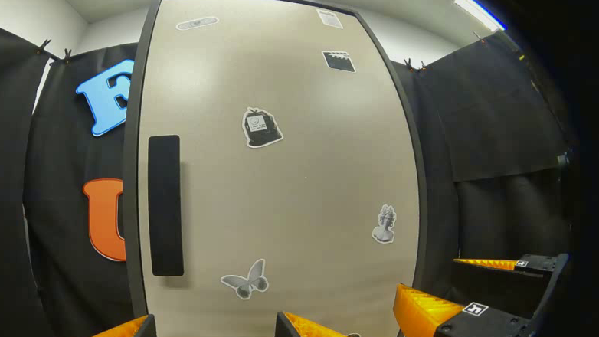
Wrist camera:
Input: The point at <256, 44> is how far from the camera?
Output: About 31.6 centimeters.
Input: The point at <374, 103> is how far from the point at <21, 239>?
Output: About 105.7 centimeters.
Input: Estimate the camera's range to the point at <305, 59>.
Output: About 33.3 centimeters.
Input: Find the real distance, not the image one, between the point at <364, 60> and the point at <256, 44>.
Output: About 18.1 centimeters.
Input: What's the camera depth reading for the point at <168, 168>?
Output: About 21.9 centimeters.
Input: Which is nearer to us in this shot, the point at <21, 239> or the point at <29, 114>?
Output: The point at <21, 239>.
